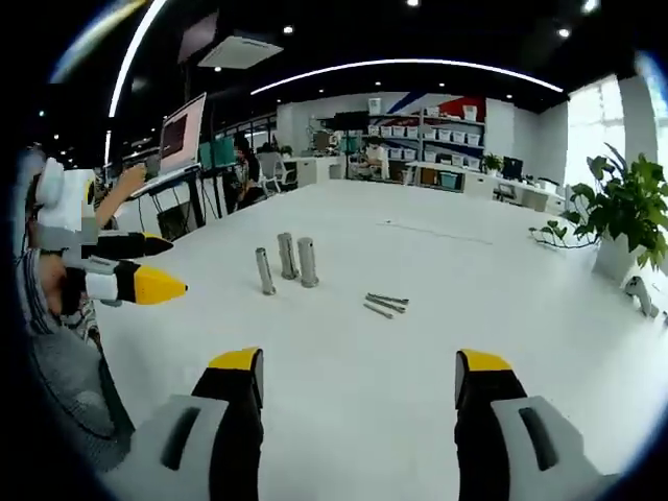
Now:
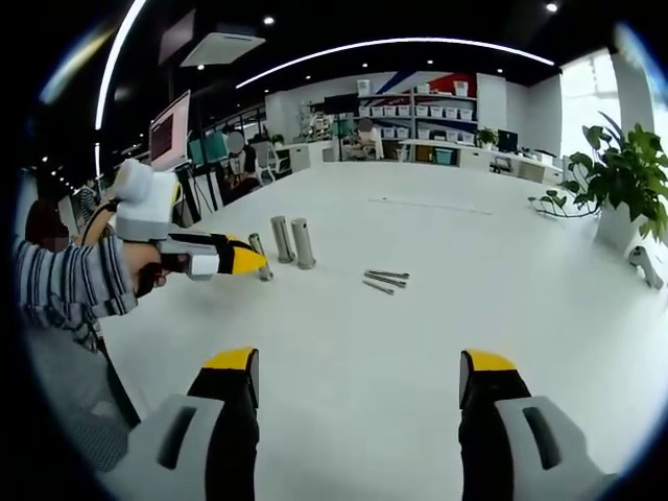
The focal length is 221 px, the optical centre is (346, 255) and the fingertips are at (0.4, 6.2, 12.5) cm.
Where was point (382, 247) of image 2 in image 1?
[384, 272]
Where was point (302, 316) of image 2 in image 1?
[303, 333]
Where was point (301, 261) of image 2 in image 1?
[304, 279]
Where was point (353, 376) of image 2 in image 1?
[351, 392]
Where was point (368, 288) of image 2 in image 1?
[368, 311]
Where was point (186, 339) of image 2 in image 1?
[187, 345]
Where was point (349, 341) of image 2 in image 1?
[348, 360]
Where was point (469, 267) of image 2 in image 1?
[467, 295]
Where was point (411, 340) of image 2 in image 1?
[408, 362]
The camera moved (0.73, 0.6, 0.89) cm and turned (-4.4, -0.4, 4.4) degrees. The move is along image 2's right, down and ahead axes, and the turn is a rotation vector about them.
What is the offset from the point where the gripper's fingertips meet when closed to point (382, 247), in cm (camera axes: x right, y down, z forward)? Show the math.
Match in image 1: (384, 272)
Lens distortion: small
Without the rotation = (384, 272) rotated by (4.4, 0.4, -4.4) degrees = (386, 252)
Shift in y = 252 - 247 = 5 px, too small to triangulate
Depth ~ 32.0 cm
Right of the camera = (x - centre x) * depth / focal length = (382 - 346) * 32.0 / 221 = 5.2 cm
Down from the camera = (y - centre y) * depth / focal length = (247 - 255) * 32.0 / 221 = -1.2 cm
From the fingertips = (right, down, depth) - fingertips = (5.2, -1.2, 32.0) - (0.4, 6.2, 12.5) = (4.8, -7.4, 19.5) cm
Would the fingertips close on that exact spot? no
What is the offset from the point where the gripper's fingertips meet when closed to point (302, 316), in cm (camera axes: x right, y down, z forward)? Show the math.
Match in image 1: (303, 333)
Lens distortion: small
Without the rotation = (303, 333) rotated by (4.4, 0.4, -4.4) degrees = (311, 317)
Shift in x = 311 - 302 = 9 px, too small to triangulate
Depth ~ 21.5 cm
Right of the camera ~ -4.5 cm
Down from the camera ~ 6.2 cm
From the fingertips = (right, down, depth) - fingertips = (-4.5, 6.2, 21.5) - (0.4, 6.2, 12.5) = (-4.9, 0.0, 9.0) cm
Would the fingertips close on that exact spot? no
